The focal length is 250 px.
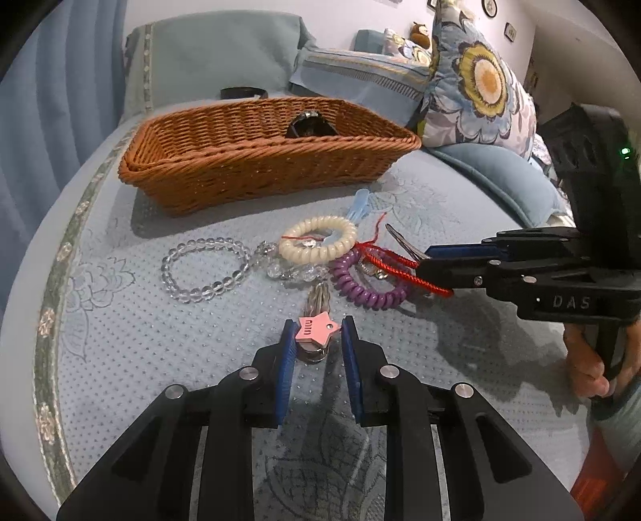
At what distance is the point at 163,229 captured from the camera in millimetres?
177

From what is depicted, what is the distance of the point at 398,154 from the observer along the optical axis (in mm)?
221

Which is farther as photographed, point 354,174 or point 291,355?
point 354,174

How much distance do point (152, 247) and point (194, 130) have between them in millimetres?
189

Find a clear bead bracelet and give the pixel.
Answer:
[204,263]

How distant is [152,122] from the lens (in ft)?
0.69

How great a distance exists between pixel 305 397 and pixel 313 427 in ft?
0.05

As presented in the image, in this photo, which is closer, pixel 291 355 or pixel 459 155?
pixel 291 355

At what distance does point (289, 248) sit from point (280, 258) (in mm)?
14

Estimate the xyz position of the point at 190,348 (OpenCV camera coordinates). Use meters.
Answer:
(-0.071, 0.046, 0.117)

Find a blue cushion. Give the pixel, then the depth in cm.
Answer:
(497, 172), 36.3 cm

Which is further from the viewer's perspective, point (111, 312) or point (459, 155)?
point (459, 155)

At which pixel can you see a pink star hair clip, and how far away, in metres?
(317,331), 0.120 metres

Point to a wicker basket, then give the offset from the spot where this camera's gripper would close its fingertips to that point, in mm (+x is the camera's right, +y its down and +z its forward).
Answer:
(224,188), offset (-78, -98, 55)

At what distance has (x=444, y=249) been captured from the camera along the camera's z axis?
0.502ft

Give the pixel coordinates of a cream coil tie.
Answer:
[317, 241]

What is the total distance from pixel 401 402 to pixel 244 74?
1162 mm

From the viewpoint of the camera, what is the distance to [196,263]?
158mm

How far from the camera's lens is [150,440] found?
0.143 feet

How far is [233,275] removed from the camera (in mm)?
155

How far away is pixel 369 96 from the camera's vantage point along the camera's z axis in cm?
55.8

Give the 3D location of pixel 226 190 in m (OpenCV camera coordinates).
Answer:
(-0.078, -0.062, 0.188)
